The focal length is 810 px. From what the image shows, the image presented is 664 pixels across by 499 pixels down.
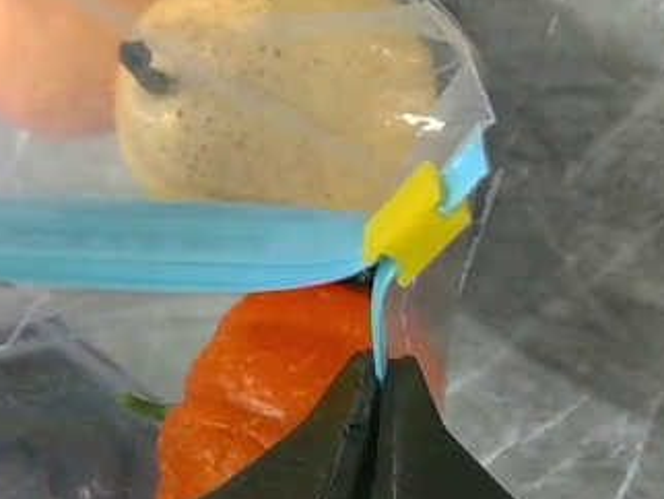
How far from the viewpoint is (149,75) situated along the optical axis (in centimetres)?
19.7

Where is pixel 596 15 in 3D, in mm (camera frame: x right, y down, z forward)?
(76, -67, 229)

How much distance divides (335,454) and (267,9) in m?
0.13

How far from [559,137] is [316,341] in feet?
0.39

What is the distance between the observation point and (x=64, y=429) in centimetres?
45.3

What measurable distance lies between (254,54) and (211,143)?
23 mm

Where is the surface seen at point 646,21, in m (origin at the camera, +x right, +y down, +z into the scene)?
(0.088, -0.064, 0.220)

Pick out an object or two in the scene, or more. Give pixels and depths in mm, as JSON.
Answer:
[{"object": "yellow slider", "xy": [417, 219], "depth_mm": 121}, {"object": "zipper", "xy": [46, 240], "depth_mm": 124}]

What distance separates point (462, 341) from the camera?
11.33 inches

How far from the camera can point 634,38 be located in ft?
0.73

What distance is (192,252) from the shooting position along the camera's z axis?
0.12 metres

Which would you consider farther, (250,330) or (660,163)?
(660,163)

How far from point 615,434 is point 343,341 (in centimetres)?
13.4

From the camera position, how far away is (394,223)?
122mm

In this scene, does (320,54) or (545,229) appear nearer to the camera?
(320,54)

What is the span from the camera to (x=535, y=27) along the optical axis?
241mm

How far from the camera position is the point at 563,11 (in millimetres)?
234

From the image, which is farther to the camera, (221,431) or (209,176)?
(209,176)
